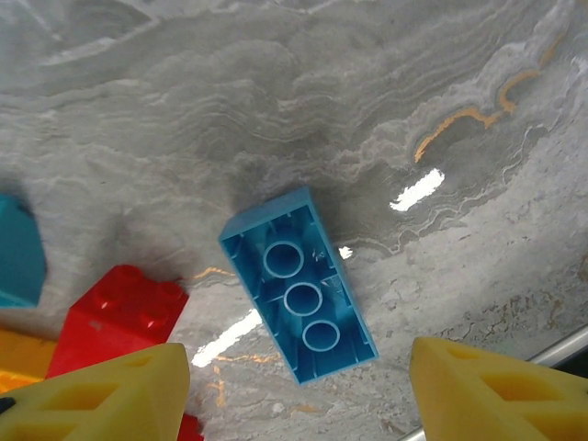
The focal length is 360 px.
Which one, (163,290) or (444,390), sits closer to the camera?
(444,390)

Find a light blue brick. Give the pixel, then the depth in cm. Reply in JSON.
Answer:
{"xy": [296, 280], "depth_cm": 12.0}

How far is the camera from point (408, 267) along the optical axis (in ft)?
0.47

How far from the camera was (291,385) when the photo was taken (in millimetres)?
160

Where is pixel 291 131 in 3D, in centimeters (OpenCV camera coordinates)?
(-0.1, -3.1, 12.5)

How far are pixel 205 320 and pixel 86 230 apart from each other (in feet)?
0.19

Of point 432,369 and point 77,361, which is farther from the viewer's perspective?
point 77,361

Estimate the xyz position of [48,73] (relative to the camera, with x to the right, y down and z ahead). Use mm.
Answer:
(-82, -49, 118)

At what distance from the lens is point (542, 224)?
13.6 cm

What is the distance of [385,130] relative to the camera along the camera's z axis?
12.5 centimetres

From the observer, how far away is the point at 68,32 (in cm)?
11.4

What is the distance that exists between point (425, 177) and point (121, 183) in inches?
4.36

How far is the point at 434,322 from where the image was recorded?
0.491ft

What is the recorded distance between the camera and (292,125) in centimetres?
12.4

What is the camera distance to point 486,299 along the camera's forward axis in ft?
0.48

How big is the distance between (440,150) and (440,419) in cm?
8.7

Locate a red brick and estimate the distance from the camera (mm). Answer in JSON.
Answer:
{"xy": [120, 313], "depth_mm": 120}

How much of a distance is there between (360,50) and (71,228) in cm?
12.3
